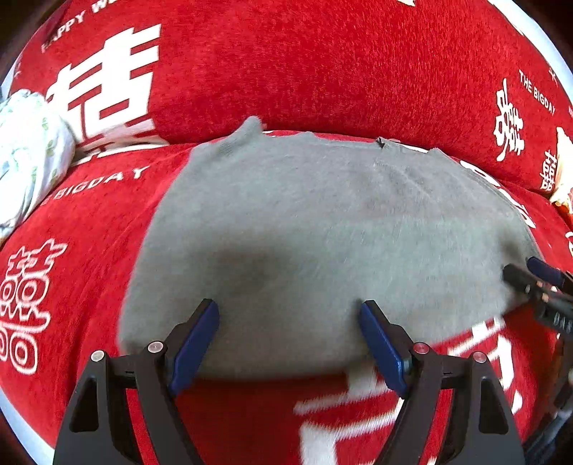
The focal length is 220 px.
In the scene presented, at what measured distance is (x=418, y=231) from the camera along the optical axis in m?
0.141

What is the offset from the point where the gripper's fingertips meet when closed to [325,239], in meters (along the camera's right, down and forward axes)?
(0.023, -0.037, 0.003)

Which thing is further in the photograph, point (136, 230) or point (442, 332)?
point (136, 230)

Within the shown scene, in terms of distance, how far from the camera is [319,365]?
102 mm

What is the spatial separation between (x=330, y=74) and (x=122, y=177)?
0.338 m

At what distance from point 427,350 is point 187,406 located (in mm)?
121

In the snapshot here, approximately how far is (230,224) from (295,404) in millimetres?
111

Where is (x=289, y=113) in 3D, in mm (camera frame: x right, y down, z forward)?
(1, -203, 302)

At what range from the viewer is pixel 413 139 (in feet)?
1.084

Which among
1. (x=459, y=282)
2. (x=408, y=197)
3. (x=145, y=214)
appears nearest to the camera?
(x=459, y=282)

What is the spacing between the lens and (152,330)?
0.095m

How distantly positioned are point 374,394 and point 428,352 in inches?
1.93

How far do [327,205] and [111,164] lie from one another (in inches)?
14.99

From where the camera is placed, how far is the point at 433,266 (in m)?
0.134

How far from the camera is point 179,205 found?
14.0cm

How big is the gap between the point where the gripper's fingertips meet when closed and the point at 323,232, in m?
0.048

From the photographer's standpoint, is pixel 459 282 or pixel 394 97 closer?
pixel 459 282

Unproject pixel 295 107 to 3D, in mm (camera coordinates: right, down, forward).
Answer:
(11, -209, 292)

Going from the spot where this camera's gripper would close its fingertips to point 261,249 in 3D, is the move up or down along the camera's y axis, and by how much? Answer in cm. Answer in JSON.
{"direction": "up", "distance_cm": 3.2}

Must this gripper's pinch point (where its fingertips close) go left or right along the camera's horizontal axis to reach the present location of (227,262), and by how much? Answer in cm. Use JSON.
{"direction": "left", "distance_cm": 3.4}

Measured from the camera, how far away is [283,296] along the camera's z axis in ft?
0.385

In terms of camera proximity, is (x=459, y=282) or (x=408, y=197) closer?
(x=459, y=282)

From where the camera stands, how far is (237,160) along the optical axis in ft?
0.633

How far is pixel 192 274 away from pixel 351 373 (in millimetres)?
103

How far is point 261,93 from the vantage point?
0.271 metres

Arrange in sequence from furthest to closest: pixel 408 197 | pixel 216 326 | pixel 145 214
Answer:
1. pixel 145 214
2. pixel 408 197
3. pixel 216 326

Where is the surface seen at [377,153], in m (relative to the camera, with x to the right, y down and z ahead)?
(0.122, -0.124, 0.269)
